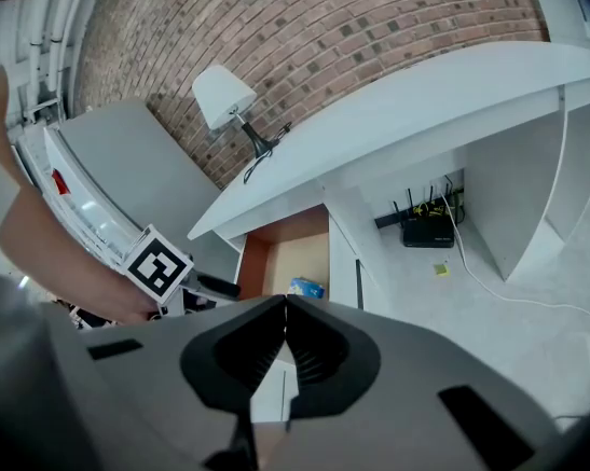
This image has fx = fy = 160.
Query: Next: depth of pixel (154, 176) minus depth of pixel (375, 154). Measure in inches. Number only.
Result: 15.4
Query: I'd like the distance from the camera to pixel (371, 272). Measure in inches. Number only.
Result: 17.4
Query: What depth does the camera see pixel (305, 222) at, in inches? Number only.
Result: 16.0
